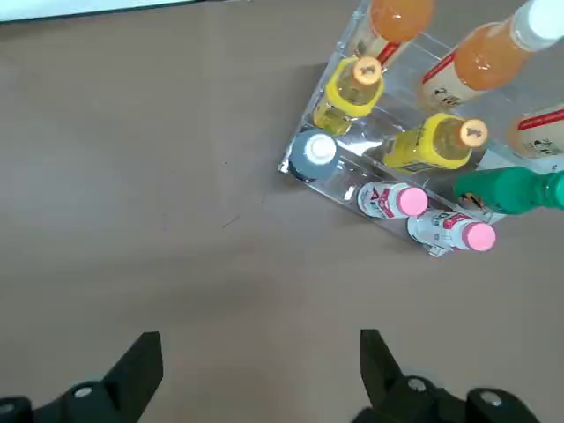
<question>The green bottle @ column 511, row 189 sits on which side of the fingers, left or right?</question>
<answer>Should be right.</answer>
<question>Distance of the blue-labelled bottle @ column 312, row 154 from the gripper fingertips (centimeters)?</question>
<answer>Close to 31.4 cm.</answer>
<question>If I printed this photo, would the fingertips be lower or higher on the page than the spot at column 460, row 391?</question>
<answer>In the photo, the fingertips appear higher than the spot at column 460, row 391.</answer>
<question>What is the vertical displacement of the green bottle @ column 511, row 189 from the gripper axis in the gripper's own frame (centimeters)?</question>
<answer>Just 5.2 cm up.</answer>
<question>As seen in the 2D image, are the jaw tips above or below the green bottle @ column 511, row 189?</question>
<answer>The jaw tips appear below the green bottle @ column 511, row 189 in the 2D image.</answer>
